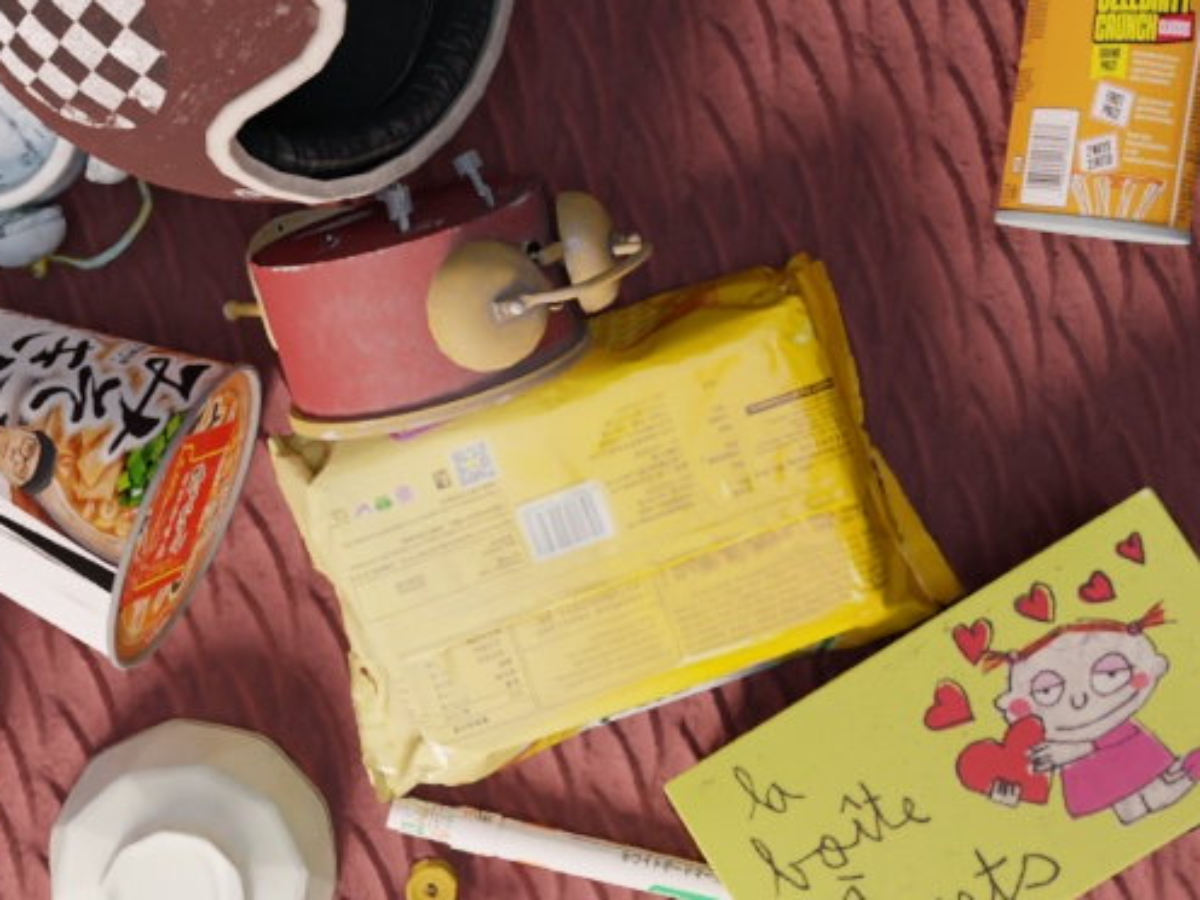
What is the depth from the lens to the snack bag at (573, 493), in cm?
86.9
